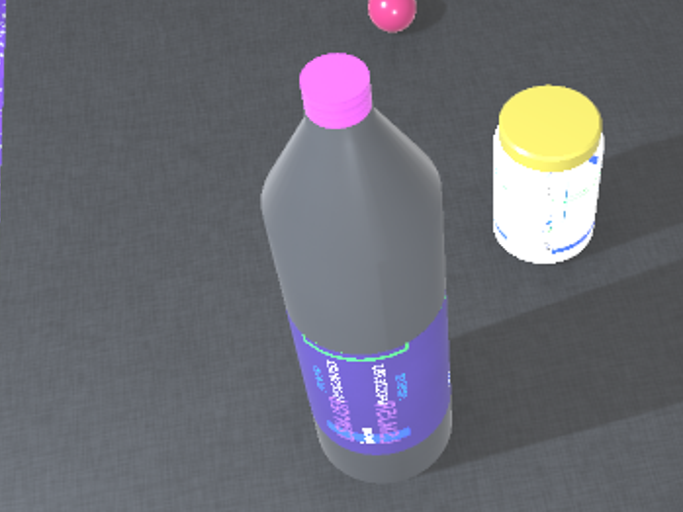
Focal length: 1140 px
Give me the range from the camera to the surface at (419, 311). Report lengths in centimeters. 58.1 cm
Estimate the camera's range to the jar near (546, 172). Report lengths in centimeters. 72.7 cm
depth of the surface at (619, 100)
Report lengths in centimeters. 89.2 cm
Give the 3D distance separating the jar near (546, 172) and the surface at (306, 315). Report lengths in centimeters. 22.5 cm
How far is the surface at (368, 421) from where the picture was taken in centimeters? 65.1 cm
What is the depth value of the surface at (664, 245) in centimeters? 80.4 cm
